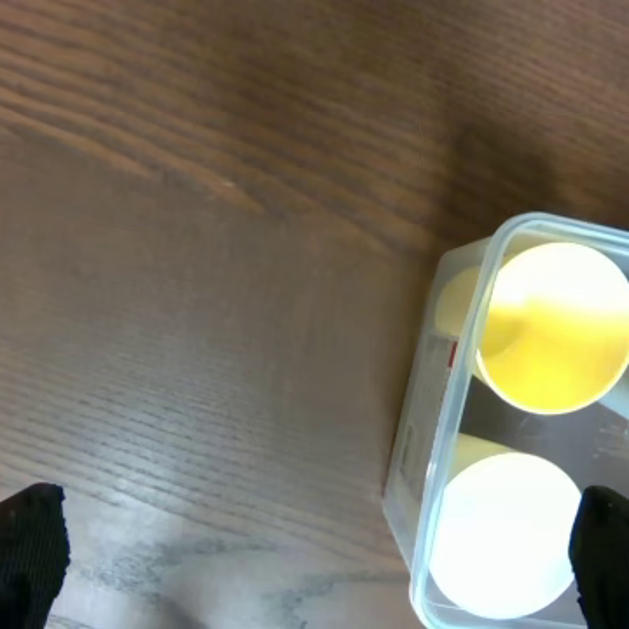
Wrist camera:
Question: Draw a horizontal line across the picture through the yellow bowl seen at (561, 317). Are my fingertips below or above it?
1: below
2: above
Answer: 1

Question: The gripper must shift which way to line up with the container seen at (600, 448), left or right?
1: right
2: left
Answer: 1

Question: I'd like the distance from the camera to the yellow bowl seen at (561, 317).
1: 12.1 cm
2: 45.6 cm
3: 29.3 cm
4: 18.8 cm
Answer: 3

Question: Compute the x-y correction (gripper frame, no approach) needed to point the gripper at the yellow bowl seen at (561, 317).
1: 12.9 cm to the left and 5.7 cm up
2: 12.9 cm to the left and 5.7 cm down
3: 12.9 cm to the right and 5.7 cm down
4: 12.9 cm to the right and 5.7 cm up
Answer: 3

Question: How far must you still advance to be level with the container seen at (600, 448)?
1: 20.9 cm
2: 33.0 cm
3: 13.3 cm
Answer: 1

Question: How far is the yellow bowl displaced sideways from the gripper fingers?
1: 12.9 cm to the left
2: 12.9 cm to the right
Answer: 2

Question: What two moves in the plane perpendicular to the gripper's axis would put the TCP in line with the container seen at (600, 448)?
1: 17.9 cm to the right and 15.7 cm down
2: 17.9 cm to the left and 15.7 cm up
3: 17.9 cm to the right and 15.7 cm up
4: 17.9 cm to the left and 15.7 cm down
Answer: 1

